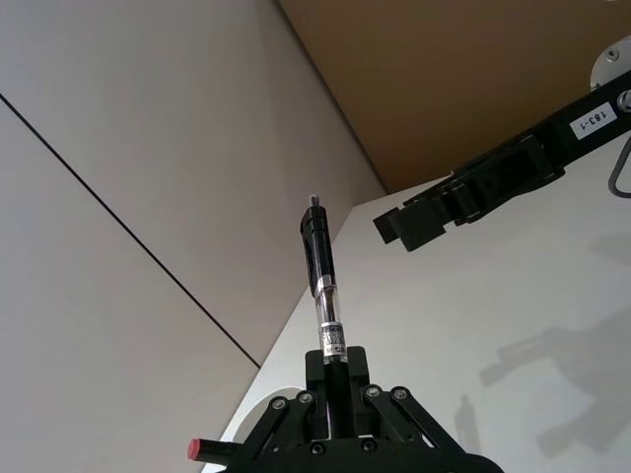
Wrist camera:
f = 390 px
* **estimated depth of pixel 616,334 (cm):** 39.3
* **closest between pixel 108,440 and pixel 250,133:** pixel 108,440
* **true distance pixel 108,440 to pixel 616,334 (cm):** 56.6
